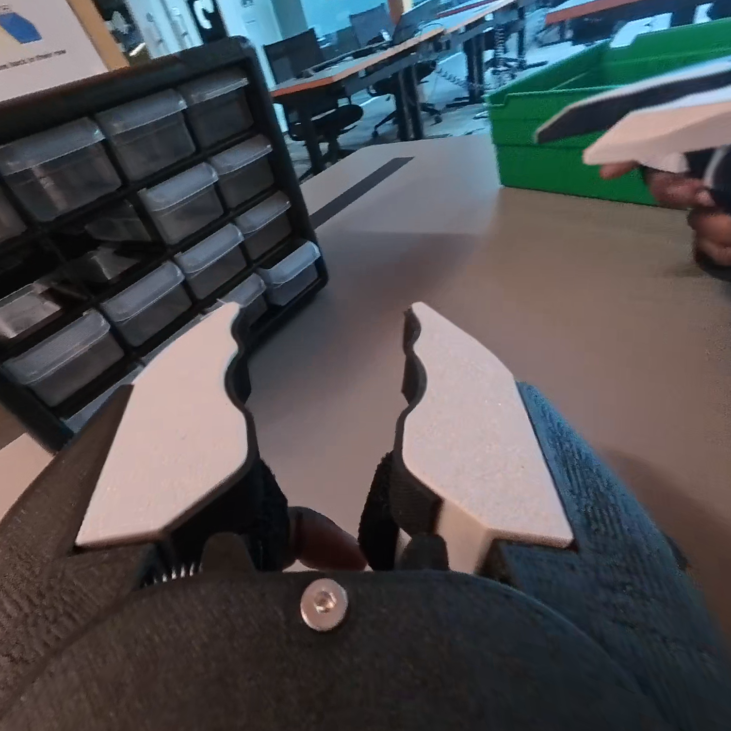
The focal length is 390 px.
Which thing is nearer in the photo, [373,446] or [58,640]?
[58,640]

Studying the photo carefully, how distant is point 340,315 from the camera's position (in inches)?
13.96

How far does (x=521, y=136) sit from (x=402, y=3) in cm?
465.0

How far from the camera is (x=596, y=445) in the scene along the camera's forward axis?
21.4cm

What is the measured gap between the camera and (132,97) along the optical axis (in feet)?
0.680

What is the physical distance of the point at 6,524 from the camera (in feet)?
0.194

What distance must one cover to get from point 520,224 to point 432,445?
1.267ft

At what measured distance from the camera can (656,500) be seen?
7.49 inches

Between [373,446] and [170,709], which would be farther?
[373,446]

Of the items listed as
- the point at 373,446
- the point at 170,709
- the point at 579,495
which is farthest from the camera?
the point at 373,446

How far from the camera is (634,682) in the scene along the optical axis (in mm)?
49

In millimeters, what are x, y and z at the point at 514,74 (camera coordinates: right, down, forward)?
(1536, -3065, 4048)

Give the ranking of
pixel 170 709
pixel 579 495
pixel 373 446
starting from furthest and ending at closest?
pixel 373 446 > pixel 579 495 > pixel 170 709

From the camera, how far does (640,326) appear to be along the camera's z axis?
0.267 m

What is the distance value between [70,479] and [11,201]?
205 millimetres

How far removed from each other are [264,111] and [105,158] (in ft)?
0.418

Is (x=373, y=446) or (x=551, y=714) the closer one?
(x=551, y=714)

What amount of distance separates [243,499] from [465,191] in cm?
51.5

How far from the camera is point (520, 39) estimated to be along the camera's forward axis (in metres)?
4.019

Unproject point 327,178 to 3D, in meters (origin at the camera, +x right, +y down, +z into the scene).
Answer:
(-0.075, -0.350, 0.699)

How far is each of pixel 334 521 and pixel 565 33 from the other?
6429 mm

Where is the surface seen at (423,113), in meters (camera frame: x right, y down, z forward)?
(0.575, -2.603, 3.898)

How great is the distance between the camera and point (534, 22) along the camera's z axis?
171.84 inches
